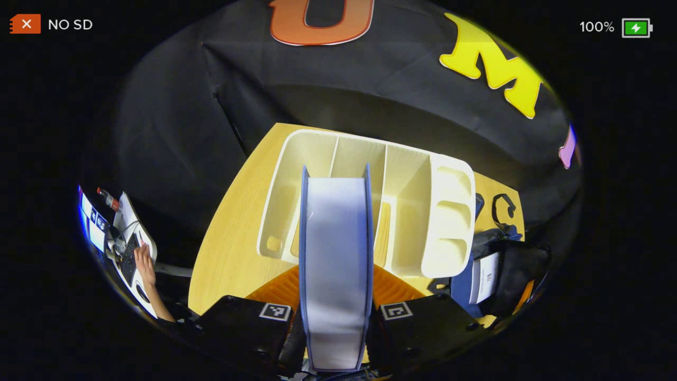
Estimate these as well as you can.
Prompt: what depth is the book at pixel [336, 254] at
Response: The camera is 101 millimetres from the book at pixel [336, 254].

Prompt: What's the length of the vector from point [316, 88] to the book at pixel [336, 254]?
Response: The distance is about 428 millimetres.

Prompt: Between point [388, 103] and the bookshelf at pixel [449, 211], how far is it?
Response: It comes to 318 millimetres.

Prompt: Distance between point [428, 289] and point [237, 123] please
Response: Close to 850 millimetres.

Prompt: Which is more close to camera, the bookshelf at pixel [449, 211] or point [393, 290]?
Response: It looks like point [393, 290] is nearer.

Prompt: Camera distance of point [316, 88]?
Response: Maybe 346 millimetres.

